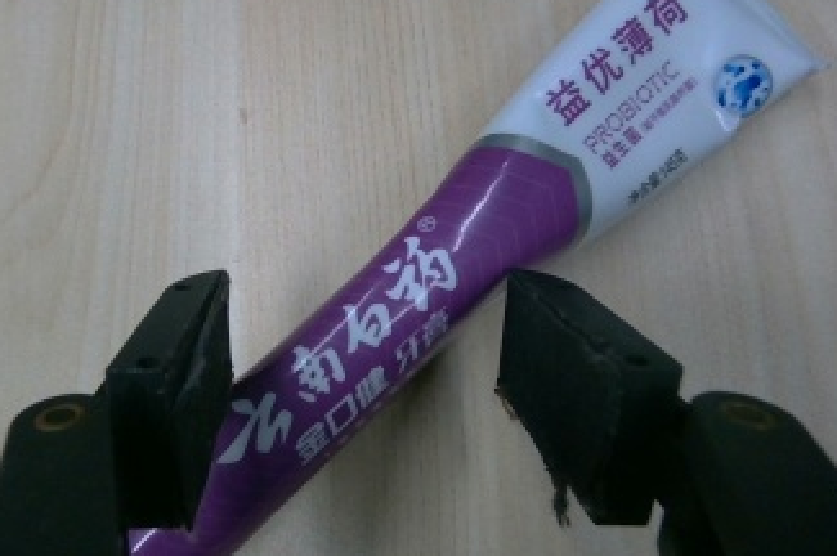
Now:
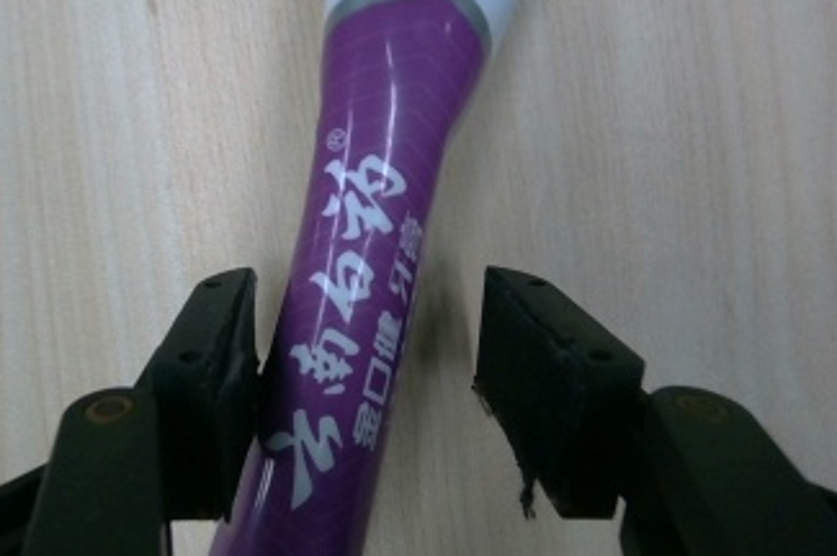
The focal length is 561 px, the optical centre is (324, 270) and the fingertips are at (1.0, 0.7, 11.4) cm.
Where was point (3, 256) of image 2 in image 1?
[91, 306]
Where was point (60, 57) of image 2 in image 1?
[165, 151]
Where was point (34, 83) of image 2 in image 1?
[141, 170]
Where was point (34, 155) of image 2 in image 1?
[131, 226]
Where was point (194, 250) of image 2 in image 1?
[253, 317]
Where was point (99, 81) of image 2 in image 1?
[192, 171]
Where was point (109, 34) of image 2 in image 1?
[206, 136]
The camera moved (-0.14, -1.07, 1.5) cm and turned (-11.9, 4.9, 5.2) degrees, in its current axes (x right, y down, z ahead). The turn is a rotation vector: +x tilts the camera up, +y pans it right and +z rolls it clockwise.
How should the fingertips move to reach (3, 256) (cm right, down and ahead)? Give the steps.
Same point in image 1: (91, 306)
Lens distortion: small
With the camera's turn undone = (91, 306) rotated by (11.9, -4.9, -5.2) degrees = (30, 212)
Disparity in y = 212 − 256 = -44 px
Pixels from centre = 212 − 270 = -58 px
Depth = (focal length × move down − pixels from centre × move ahead) / disparity = (561 × (-1.07) − (-58) × 1.5) / (-44) = (-600.27 − (-87)) / (-44) = -513.27 / (-44) = 11.7 cm
Right of the camera = (x − centre x) × depth / focal length = (3 − 324) × 11.7 / 561 = -6.7 cm
Down from the camera = (y − centre y) × depth / focal length = (256 − 270) × 11.7 / 561 = -0.3 cm
Offset = (right, down, depth) − fingertips = (-6.7, -0.3, 11.7) − (1.0, 0.7, 11.4) = (-7.7, -1.0, 0.3) cm
Between the fingers? no
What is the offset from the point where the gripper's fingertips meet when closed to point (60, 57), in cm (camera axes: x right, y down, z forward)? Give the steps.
Same point in image 1: (165, 151)
Lens distortion: small
With the camera's turn undone = (165, 151) rotated by (11.9, -4.9, -5.2) degrees = (82, 35)
Disparity in x = 82 − 60 = 22 px
Pixels from centre = 82 − 324 = -242 px
Depth = (focal length × move right − pixels from centre × move ahead) / disparity = (561 × (-0.14) − (-242) × 1.5) / 22 = (-78.54 − (-363)) / 22 = 284.46 / 22 = 12.9 cm
Right of the camera = (x − centre x) × depth / focal length = (60 − 324) × 12.9 / 561 = -6.1 cm
Down from the camera = (y − centre y) × depth / focal length = (57 − 270) × 12.9 / 561 = -4.9 cm
Offset = (right, down, depth) − fingertips = (-6.1, -4.9, 12.9) − (1.0, 0.7, 11.4) = (-7.1, -5.6, 1.5) cm
Between the fingers? no
